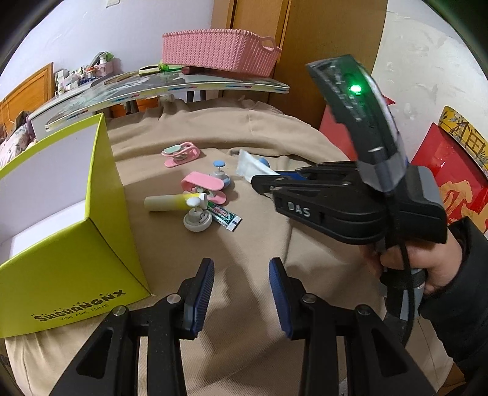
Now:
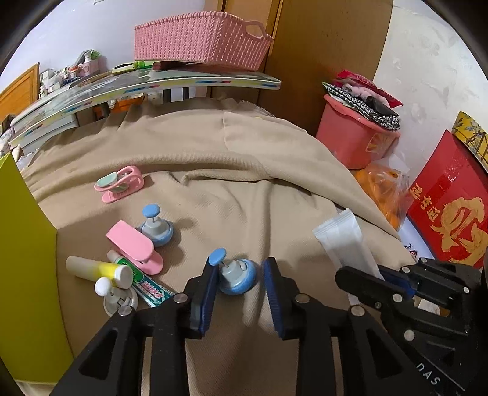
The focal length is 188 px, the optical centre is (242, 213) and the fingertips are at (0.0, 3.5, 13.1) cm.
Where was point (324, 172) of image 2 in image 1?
[325, 152]
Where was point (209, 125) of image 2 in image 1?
[237, 119]
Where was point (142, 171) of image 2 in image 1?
[195, 147]
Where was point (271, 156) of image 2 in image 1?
[287, 140]
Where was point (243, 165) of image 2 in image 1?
[269, 145]
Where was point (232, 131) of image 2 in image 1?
[256, 124]
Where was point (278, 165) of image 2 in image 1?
[293, 146]
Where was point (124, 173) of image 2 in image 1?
[184, 146]
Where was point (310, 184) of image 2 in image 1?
[316, 158]
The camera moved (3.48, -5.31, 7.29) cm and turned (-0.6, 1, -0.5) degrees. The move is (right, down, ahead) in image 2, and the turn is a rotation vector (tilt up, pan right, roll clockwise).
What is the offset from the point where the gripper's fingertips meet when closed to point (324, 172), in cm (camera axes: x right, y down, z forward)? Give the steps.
In image 1: (325, 152)
Lens distortion: too large to triangulate
Estimated depth ≈ 19.4 cm
Right of the camera ≈ 9.3 cm
Down from the camera ≈ -4.7 cm
Offset = (right, down, depth) − fingertips = (9.3, -4.7, 19.4) − (0.0, 3.5, 13.1) = (9.3, -8.2, 6.3) cm
Is that point where the fingertips would close? no
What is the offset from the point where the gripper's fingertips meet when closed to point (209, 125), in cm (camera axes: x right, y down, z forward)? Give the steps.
In image 1: (237, 119)
Lens distortion: too large to triangulate
Estimated depth ≈ 24.3 cm
Right of the camera ≈ -4.8 cm
Down from the camera ≈ -12.6 cm
Offset = (right, down, depth) − fingertips = (-4.8, -12.6, 24.3) − (0.0, 3.5, 13.1) = (-4.8, -16.1, 11.2) cm
Is that point where the fingertips would close? no
